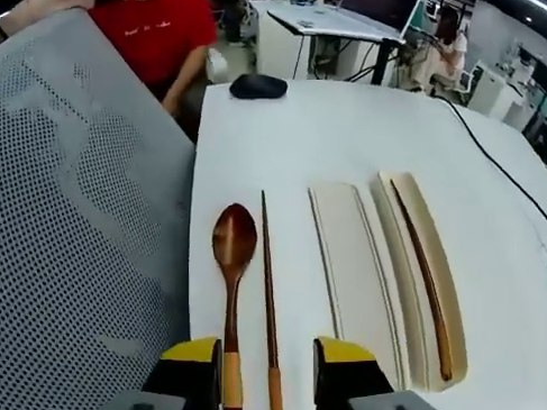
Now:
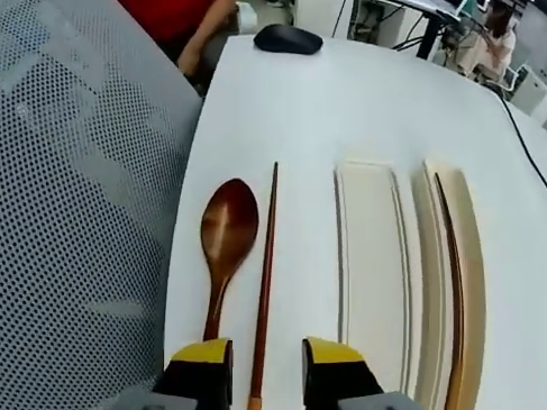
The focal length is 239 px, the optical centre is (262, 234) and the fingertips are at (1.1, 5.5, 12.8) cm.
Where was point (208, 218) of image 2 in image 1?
[217, 234]
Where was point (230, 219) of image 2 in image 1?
[235, 234]
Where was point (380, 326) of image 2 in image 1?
[366, 313]
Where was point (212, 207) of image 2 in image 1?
[220, 225]
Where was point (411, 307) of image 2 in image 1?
[389, 297]
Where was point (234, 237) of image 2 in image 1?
[239, 248]
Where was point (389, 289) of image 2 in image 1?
[367, 280]
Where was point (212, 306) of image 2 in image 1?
[230, 301]
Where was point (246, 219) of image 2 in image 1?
[247, 234]
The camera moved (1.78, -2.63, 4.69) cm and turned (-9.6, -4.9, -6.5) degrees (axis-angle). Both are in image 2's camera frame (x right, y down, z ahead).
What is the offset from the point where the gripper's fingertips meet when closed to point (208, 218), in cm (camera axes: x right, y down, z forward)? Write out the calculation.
In image 1: (217, 234)
Lens distortion: small
Corrected for the turn = (217, 234) rotated by (9.6, 4.9, 6.5) degrees = (240, 190)
Parallax in x = 240 - 208 = 32 px
Pixels from centre = 240 - 262 = -22 px
Depth = (focal length * move right - pixels from centre * move ahead) / parallax = (239 * 1.78 - (-22) * 4.69) / 32 = (425.42 - (-103.18)) / 32 = 528.6 / 32 = 16.5 cm
Right of the camera = (x - centre x) * depth / focal length = (208 - 262) * 16.5 / 239 = -3.7 cm
Down from the camera = (y - centre y) * depth / focal length = (218 - 234) * 16.5 / 239 = -1.1 cm
From the fingertips = (right, down, depth) - fingertips = (-3.7, -1.1, 16.5) - (1.1, 5.5, 12.8) = (-4.8, -6.6, 3.7) cm
Between the fingers? no
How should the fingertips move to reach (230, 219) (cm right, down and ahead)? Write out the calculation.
In image 1: (235, 234)
Lens distortion: small
Corrected for the turn = (235, 234) rotated by (9.6, 4.9, 6.5) degrees = (258, 192)
Parallax in x = 258 - 230 = 28 px
Pixels from centre = 258 - 262 = -4 px
Depth = (focal length * move right - pixels from centre * move ahead) / parallax = (239 * 1.78 - (-4) * 4.69) / 28 = (425.42 - (-18.76)) / 28 = 444.18 / 28 = 15.9 cm
Right of the camera = (x - centre x) * depth / focal length = (230 - 262) * 15.9 / 239 = -2.1 cm
Down from the camera = (y - centre y) * depth / focal length = (219 - 234) * 15.9 / 239 = -1.0 cm
From the fingertips = (right, down, depth) - fingertips = (-2.1, -1.0, 15.9) - (1.1, 5.5, 12.8) = (-3.2, -6.5, 3.1) cm
Between the fingers? no
